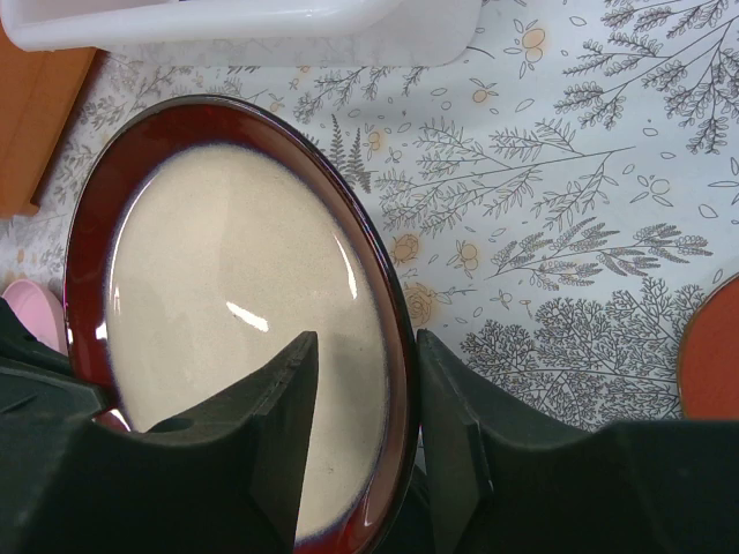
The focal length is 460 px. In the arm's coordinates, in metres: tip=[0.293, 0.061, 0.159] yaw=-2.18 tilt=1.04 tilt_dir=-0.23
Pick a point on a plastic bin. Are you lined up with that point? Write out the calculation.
Plastic bin: at (157, 31)
Going straight down, the gripper lands at: (371, 339)
Offset right in the picture ≈ -0.151 m
Offset up in the picture ≈ 0.166 m
Picture right, in the arm's axes = (cos(yaw), sin(yaw)) = (cos(-2.18), sin(-2.18)) = (-0.572, -0.820)
Picture up, in the arm's axes = (-sin(yaw), cos(yaw)) = (0.820, -0.572)
Move = offset right · picture right + offset up · picture up = -0.151 · (-0.572, -0.820) + 0.166 · (0.820, -0.572) = (0.222, 0.029) m
New position = tip + move = (0.293, 0.061) + (0.222, 0.029) = (0.515, 0.090) m
Distance to move = √(0.222² + 0.029²) = 0.224 m
Lined up (within 0.02 m)? 0.224 ≥ 0.02, so no
